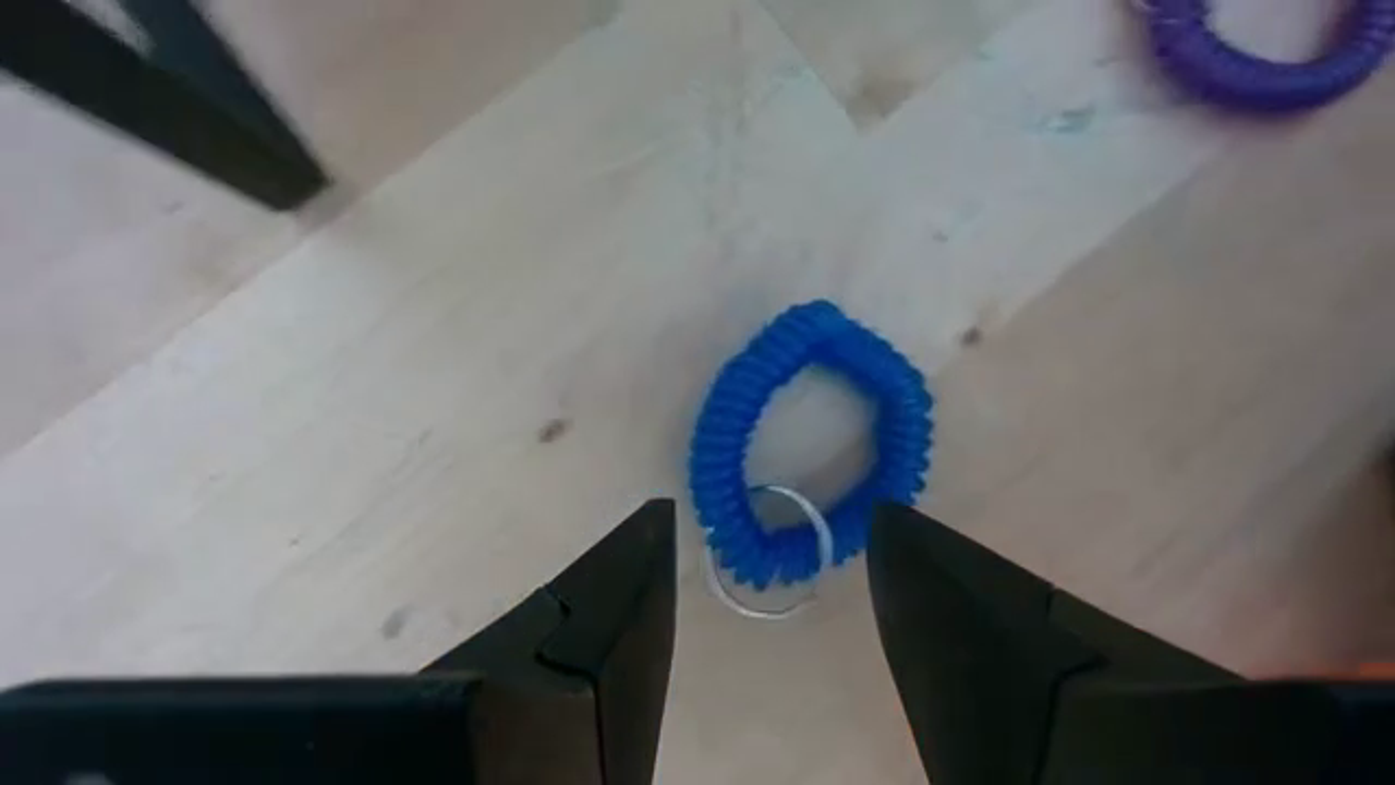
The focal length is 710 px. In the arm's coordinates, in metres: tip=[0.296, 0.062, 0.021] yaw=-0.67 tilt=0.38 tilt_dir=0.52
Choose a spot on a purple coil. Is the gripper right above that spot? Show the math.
Purple coil: pixel (1252, 83)
Spot straight below the gripper: (749, 508)
Gap right in the picture: about 0.100 m
Gap up in the picture: about 0.080 m
Picture right, in the arm's axes = (cos(yaw), sin(yaw)) = (cos(-0.67), sin(-0.67)) = (0.784, -0.621)
Picture up, in the arm's axes = (-sin(yaw), cos(yaw)) = (0.621, 0.784)
Move = gap right * picture right + gap up * picture up = 0.100 * (0.784, -0.621) + 0.080 * (0.621, 0.784) = (0.128, 0.001) m
Goal = tip + move = (0.296, 0.062) + (0.128, 0.001) = (0.424, 0.063) m
Length of the move = sqrt(0.128^2 + 0.001^2) = 0.128 m
Lined up (within 0.02 m)? 0.128 >= 0.02, so no
